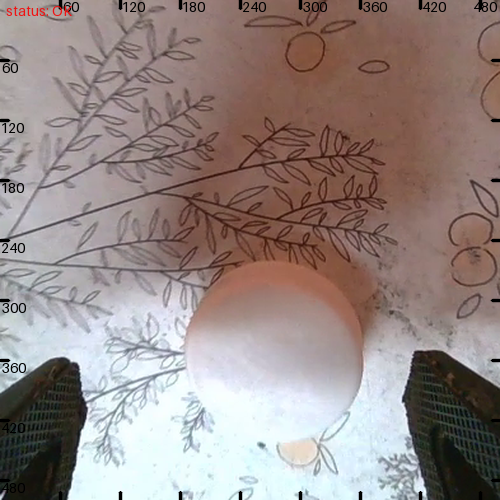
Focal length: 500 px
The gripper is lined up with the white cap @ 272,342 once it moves 5 millimetres right and 3 millimetres up.
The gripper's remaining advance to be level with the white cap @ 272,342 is 6 millimetres.
